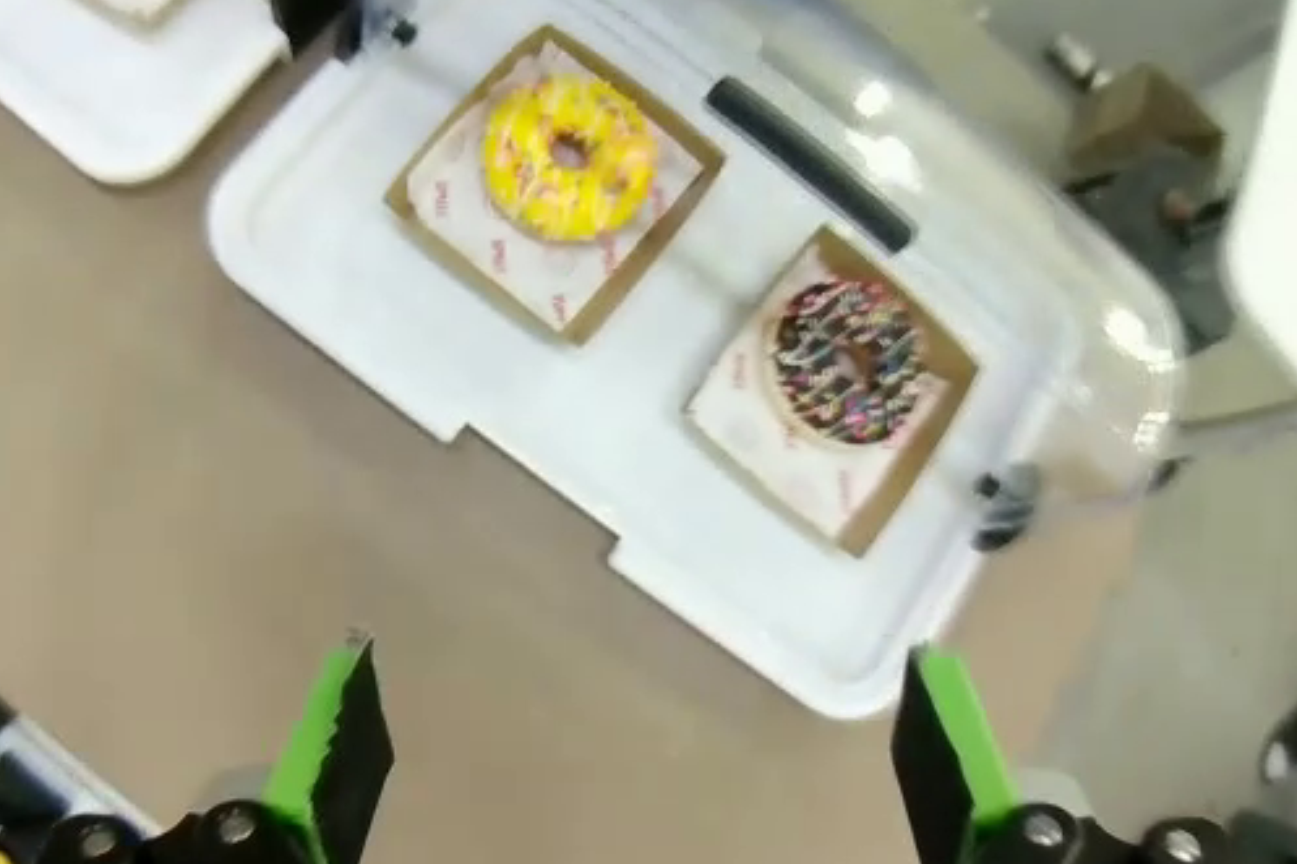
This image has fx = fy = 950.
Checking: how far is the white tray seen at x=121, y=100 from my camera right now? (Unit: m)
~0.464 m.
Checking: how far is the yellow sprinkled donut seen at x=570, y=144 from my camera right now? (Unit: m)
~0.501 m.
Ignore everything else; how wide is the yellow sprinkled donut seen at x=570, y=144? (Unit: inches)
~3.6 in.
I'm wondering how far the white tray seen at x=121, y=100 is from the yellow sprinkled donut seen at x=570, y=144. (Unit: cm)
~25.7 cm.
